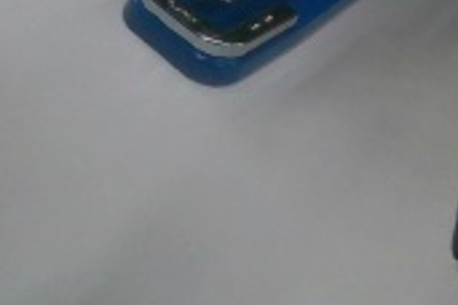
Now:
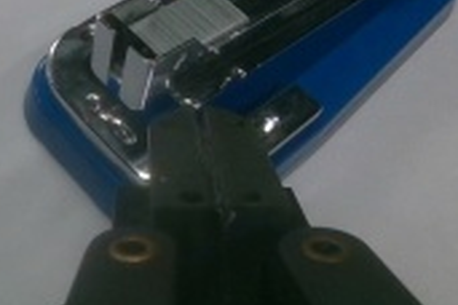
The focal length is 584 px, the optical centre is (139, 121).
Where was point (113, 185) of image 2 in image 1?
[182, 46]
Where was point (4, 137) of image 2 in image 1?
[111, 30]
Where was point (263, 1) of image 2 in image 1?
out of view
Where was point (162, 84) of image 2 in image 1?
out of view
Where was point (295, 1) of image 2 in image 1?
out of view
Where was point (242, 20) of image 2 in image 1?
out of view
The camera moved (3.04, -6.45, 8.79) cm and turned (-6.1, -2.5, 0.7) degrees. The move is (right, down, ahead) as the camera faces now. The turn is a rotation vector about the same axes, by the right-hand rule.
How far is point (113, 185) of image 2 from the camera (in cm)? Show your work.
Match in image 1: (182, 46)
Lens distortion: small
Corrected for the turn = (182, 46) rotated by (6.1, 2.5, -0.7) degrees = (208, -19)
Shift in y = -19 − 185 = -204 px
Pixels from centre = -19 − 121 = -140 px
Depth = (focal length × move down − pixels from centre × move ahead) / shift = (584 × (-6.45) − (-140) × 8.79) / (-204) = (-3766.8 − (-1230.6)) / (-204) = -2536.2 / (-204) = 12.4 cm
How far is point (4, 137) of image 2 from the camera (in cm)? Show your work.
Match in image 1: (111, 30)
Lens distortion: small
Corrected for the turn = (111, 30) rotated by (6.1, 2.5, -0.7) degrees = (135, -35)
Shift in y = -35 − 137 = -172 px
Pixels from centre = -35 − 121 = -156 px
Depth = (focal length × move down − pixels from centre × move ahead) / shift = (584 × (-6.45) − (-156) × 8.79) / (-172) = (-3766.8 − (-1371.24)) / (-172) = -2395.56 / (-172) = 13.9 cm
